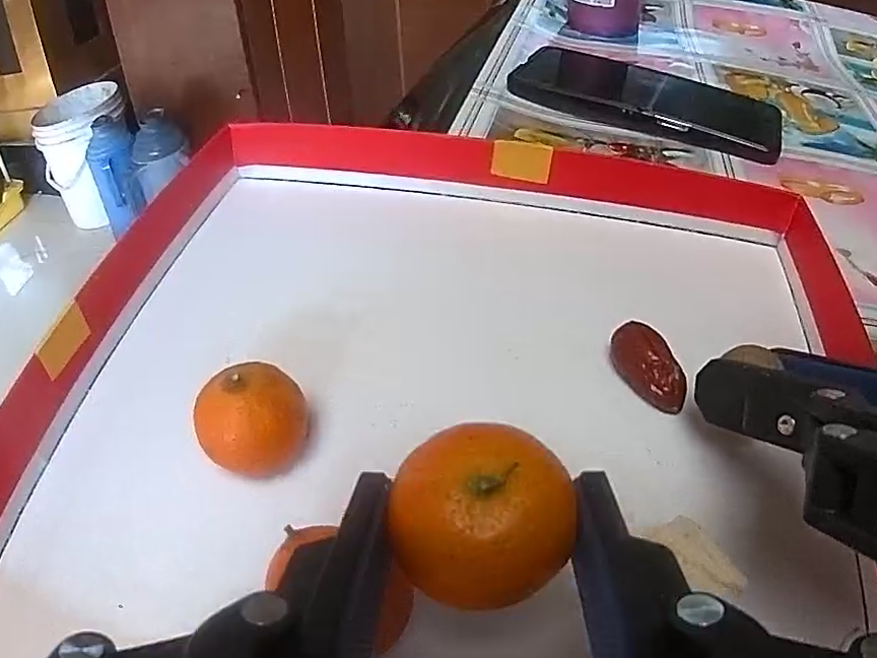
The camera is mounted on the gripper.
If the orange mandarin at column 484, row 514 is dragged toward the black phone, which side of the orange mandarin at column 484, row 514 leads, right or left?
right
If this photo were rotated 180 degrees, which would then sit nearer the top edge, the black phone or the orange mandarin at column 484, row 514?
the orange mandarin
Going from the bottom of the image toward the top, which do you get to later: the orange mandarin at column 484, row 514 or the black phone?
the black phone
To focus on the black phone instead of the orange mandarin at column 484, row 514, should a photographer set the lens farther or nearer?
farther
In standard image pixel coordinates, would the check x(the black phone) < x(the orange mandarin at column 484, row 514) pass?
no
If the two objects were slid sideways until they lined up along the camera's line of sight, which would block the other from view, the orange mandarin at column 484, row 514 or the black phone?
the orange mandarin
